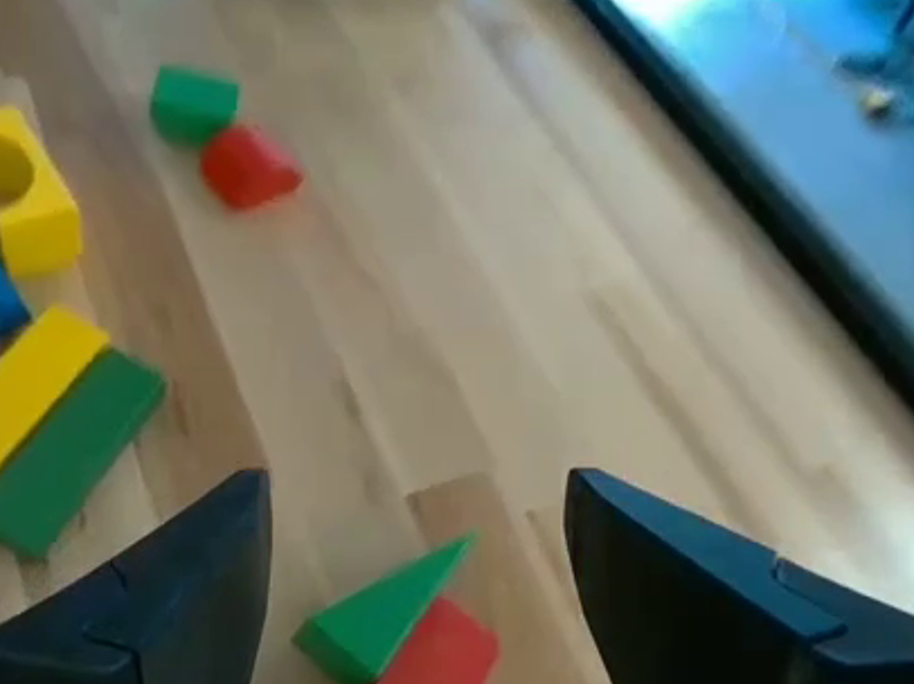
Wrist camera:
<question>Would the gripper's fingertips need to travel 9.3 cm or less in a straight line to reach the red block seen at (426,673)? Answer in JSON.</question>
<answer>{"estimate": false}</answer>
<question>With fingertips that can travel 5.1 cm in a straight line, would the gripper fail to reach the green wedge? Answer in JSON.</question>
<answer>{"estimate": true}</answer>
